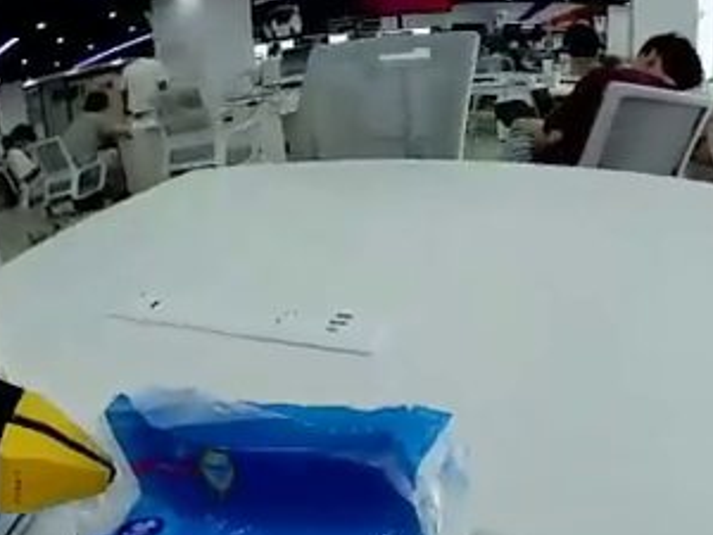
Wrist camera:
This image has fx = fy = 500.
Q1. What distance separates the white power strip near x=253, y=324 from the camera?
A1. 16.1 inches

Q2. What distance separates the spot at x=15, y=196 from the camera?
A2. 154.6 inches

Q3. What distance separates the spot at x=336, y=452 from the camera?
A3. 5.2 inches

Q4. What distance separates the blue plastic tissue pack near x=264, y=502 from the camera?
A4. 5.6 inches

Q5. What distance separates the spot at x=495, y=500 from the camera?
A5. 8.5 inches

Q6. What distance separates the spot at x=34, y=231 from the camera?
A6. 147.5 inches

